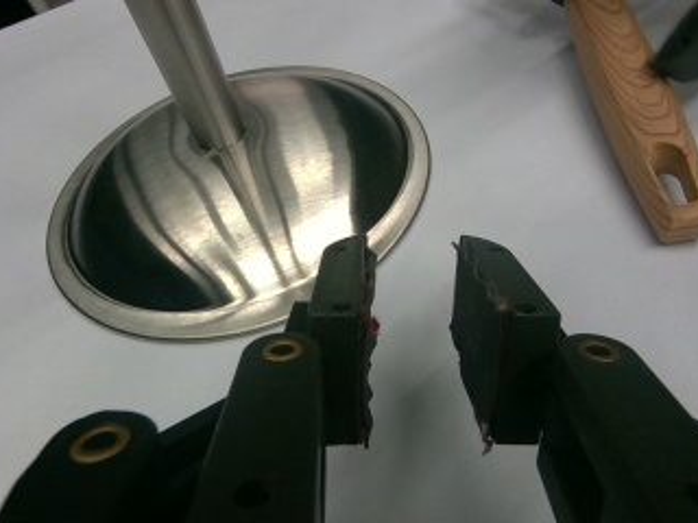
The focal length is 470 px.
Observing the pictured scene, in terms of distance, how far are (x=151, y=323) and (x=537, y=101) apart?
0.163 meters

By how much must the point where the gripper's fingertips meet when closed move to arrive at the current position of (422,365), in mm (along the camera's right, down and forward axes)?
(5, 21, 14)

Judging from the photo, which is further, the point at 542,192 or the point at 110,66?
the point at 110,66

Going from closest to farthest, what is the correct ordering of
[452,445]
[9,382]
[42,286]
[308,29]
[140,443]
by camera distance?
[140,443]
[452,445]
[9,382]
[42,286]
[308,29]

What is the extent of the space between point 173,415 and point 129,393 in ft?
0.055

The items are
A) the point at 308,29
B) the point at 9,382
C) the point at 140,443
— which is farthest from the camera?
the point at 308,29

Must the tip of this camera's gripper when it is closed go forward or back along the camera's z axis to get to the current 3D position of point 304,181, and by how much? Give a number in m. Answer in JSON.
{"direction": "forward", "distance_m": 0.056}

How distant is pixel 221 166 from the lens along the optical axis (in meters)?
0.175

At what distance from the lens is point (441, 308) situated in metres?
0.135

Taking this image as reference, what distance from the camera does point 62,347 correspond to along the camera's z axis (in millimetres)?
148

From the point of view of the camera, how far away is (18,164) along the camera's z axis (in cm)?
21.3

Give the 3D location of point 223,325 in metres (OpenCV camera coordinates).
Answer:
(-0.037, 0.019, 0.141)

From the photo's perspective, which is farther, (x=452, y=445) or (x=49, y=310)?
(x=49, y=310)

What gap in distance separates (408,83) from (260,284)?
0.382 feet

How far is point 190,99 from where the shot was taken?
15.1cm

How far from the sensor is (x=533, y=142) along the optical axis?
0.171 metres

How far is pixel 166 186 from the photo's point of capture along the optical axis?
175 millimetres

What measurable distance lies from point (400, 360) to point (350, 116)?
10.4 cm

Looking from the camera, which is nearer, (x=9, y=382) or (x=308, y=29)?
(x=9, y=382)

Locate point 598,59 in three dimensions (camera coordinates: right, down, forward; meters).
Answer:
(0.090, -0.072, 0.165)

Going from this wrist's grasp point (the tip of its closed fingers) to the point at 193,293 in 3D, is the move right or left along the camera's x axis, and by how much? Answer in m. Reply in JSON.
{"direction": "left", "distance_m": 0.063}

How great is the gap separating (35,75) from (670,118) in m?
0.305

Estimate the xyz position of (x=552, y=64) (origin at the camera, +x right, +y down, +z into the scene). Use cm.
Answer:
(8.8, -8.5, 19.8)

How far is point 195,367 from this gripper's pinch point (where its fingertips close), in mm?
68

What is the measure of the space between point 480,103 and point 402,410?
0.130m

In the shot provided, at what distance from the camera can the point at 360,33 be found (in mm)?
238

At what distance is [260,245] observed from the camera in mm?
154
